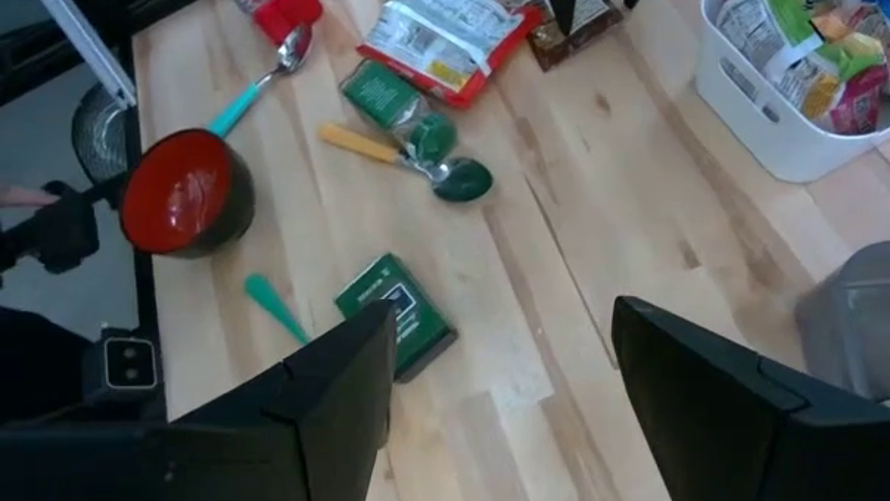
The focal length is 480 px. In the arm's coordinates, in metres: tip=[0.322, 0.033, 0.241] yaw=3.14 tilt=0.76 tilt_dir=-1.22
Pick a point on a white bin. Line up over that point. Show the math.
White bin: pixel (800, 152)
Where the gripper would land: (594, 385)
Offset right in the image ≈ 0.142 m
Offset up in the image ≈ 0.135 m
Image right, in the arm's axes = (cos(yaw), sin(yaw)) = (cos(3.14), sin(3.14)) = (-1.000, 0.002)
Image up, in the arm's axes = (-sin(yaw), cos(yaw)) = (-0.002, -1.000)
Move = offset right × image right + offset up × image up = 0.142 × (-1.000, 0.002) + 0.135 × (-0.002, -1.000) = (-0.142, -0.135) m
Target = tip + move = (0.322, 0.033) + (-0.142, -0.135) = (0.180, -0.102) m
Length of the move = √((-0.142)² + (-0.135)²) = 0.196 m
Lined up before moving (within 0.02 m)? 0.196 ≥ 0.02, so no
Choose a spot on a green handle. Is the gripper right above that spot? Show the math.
Green handle: pixel (260, 289)
Where the gripper would land: (594, 385)
Offset right in the image ≈ -0.278 m
Offset up in the image ≈ 0.084 m
Image right, in the arm's axes = (cos(yaw), sin(yaw)) = (cos(3.14), sin(3.14)) = (-1.000, 0.002)
Image up, in the arm's axes = (-sin(yaw), cos(yaw)) = (-0.002, -1.000)
Move = offset right × image right + offset up × image up = -0.278 × (-1.000, 0.002) + 0.084 × (-0.002, -1.000) = (0.278, -0.085) m
Target = tip + move = (0.322, 0.033) + (0.278, -0.085) = (0.600, -0.052) m
Length of the move = √(0.278² + (-0.085)²) = 0.291 m
Lined up (within 0.02 m)? 0.291 ≥ 0.02, so no
